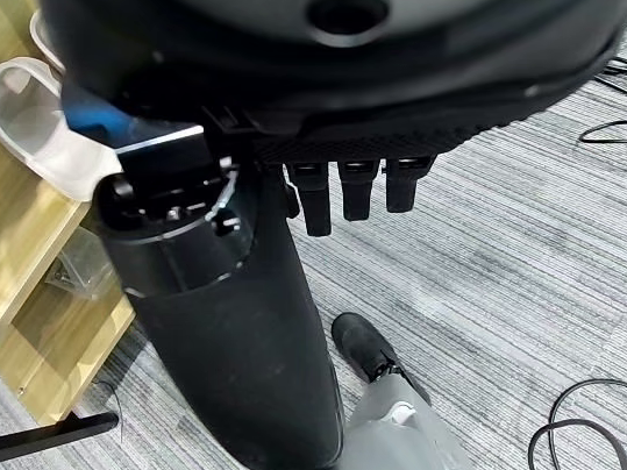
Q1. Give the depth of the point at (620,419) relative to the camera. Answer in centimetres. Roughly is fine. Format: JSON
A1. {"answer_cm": 47}

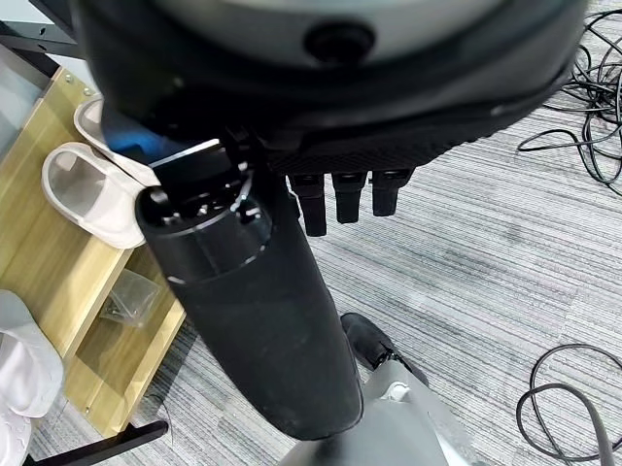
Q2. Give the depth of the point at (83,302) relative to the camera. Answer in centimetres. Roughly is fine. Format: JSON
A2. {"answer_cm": 39}

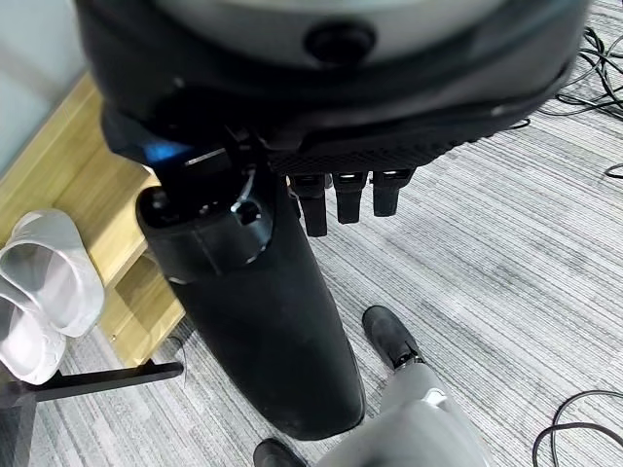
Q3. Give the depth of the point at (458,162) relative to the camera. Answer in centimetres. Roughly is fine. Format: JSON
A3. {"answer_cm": 63}

